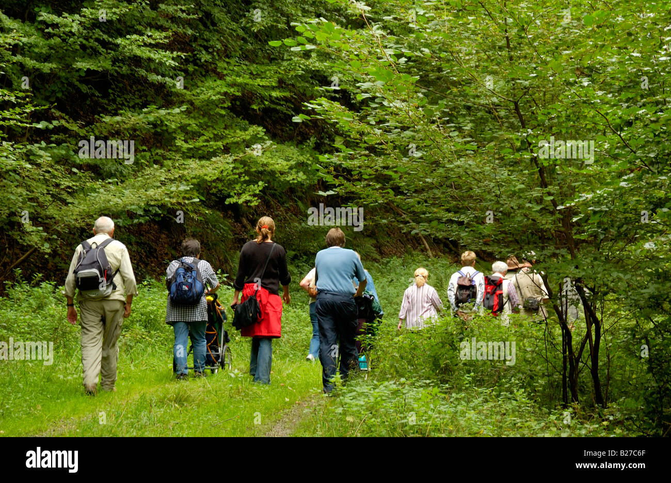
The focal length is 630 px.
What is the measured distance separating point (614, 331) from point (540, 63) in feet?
11.1

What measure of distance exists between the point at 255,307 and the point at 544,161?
12.7 ft

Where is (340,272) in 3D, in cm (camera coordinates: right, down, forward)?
(7, 37, 760)

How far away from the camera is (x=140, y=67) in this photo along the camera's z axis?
14.7m

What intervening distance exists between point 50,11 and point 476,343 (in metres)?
10.2

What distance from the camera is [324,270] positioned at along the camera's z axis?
765 centimetres

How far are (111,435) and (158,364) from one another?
14.1 feet

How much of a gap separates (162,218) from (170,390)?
10677mm

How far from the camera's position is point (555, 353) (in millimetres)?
8062

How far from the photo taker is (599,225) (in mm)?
6137

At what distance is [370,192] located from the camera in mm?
7070

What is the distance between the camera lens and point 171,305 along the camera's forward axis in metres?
8.31

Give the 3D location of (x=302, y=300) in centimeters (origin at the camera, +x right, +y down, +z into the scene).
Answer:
(-87, 157, 1672)

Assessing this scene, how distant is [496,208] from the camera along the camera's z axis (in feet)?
21.6

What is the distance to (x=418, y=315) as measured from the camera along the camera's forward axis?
10.5m

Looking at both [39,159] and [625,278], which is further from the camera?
[39,159]

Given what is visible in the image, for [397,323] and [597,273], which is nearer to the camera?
[597,273]

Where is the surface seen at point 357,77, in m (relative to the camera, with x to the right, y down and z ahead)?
(0.25, -1.84, 7.06)

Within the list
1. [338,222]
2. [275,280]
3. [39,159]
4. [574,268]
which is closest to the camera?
[574,268]

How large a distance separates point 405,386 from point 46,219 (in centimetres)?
770

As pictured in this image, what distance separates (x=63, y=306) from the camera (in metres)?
11.7

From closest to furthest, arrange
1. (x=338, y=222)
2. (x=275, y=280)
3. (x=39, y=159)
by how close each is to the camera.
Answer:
(x=275, y=280) → (x=39, y=159) → (x=338, y=222)
